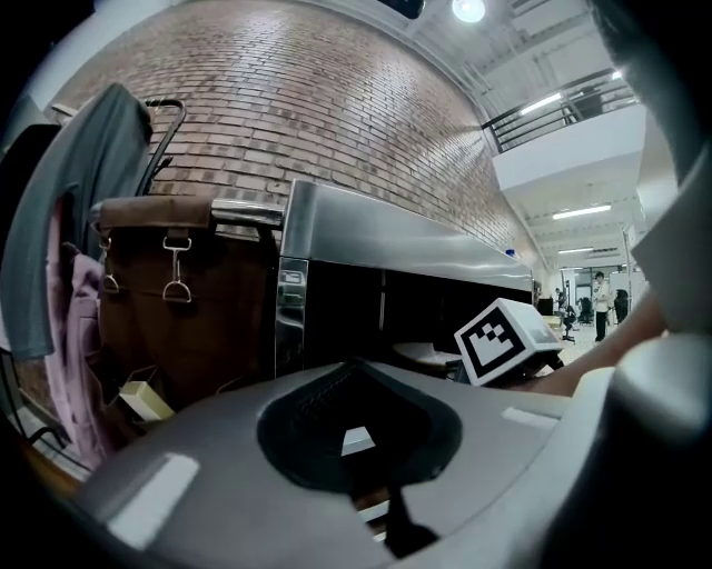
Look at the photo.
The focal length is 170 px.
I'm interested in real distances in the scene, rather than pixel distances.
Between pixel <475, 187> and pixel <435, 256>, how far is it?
184.2 cm

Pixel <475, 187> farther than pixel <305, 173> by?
76.1 cm

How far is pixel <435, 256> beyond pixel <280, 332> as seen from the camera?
7.9 cm

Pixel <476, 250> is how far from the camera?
25.6 cm

